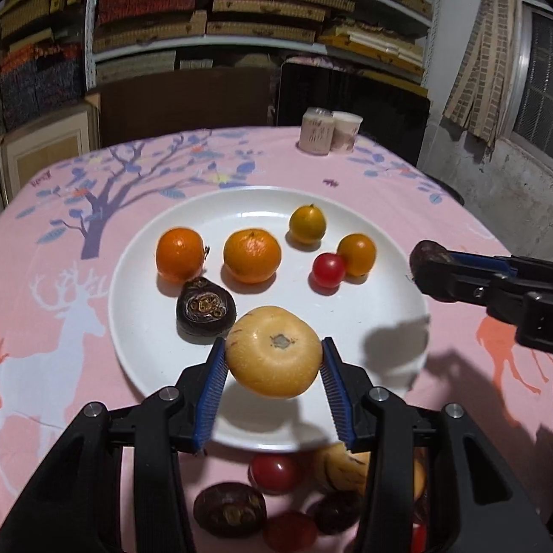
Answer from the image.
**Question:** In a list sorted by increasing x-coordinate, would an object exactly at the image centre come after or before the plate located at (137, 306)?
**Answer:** after

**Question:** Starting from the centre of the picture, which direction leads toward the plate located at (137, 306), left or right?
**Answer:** left

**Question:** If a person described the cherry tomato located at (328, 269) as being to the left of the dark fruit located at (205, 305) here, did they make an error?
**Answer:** yes

